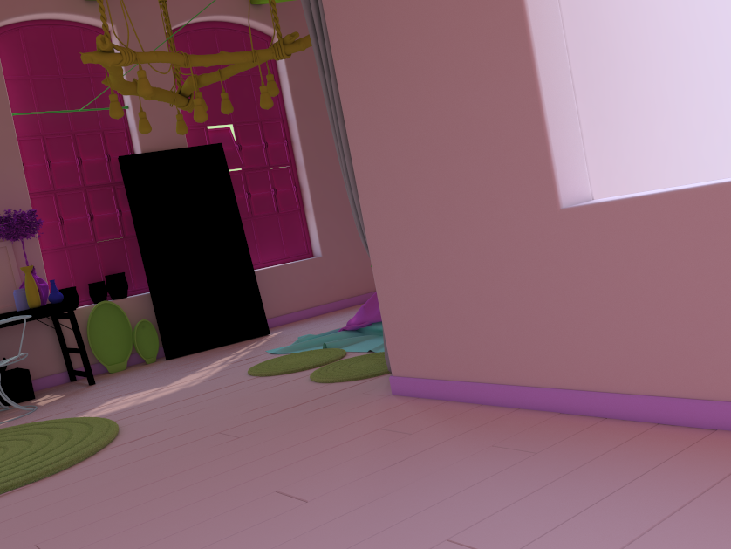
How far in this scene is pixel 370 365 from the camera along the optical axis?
17.9 feet

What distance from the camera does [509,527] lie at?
2438 mm

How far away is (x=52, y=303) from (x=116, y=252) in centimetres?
130

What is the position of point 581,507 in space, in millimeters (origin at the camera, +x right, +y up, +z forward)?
(692, -747, 2485)

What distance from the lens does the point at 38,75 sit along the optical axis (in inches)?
315

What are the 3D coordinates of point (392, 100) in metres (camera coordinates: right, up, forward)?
(0.15, 0.92, 4.08)

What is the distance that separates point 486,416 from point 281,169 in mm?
6497

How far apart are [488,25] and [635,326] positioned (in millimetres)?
1475

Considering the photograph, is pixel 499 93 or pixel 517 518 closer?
pixel 517 518

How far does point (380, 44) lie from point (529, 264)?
1.44m

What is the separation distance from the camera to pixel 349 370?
5430 millimetres

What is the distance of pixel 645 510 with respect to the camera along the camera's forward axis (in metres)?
2.37

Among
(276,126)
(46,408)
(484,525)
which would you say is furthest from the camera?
(276,126)

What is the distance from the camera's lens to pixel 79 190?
8.16 m

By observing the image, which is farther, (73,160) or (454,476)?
(73,160)

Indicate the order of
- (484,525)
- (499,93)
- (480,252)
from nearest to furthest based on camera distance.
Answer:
1. (484,525)
2. (499,93)
3. (480,252)

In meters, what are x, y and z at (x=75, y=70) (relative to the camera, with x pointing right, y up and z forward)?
(-3.08, 2.17, 8.22)

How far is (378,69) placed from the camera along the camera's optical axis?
162 inches

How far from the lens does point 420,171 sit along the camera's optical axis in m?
4.01

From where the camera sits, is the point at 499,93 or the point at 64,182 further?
the point at 64,182

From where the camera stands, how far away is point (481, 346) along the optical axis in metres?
3.90

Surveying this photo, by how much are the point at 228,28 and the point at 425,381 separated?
255 inches

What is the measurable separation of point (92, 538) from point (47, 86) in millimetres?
6220
